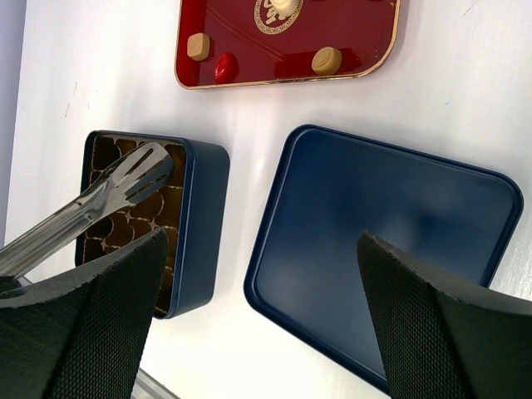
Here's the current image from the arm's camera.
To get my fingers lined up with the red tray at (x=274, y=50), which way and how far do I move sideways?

0.009 meters to the right

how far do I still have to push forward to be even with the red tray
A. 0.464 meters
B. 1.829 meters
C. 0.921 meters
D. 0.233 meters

D

